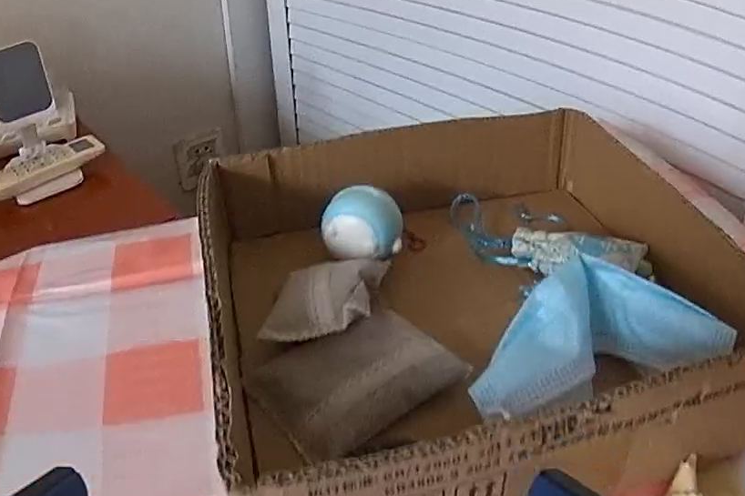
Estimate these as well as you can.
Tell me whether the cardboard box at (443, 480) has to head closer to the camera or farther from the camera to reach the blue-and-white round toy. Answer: farther
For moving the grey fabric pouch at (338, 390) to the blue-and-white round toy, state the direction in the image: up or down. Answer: up
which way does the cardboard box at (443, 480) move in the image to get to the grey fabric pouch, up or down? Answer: up
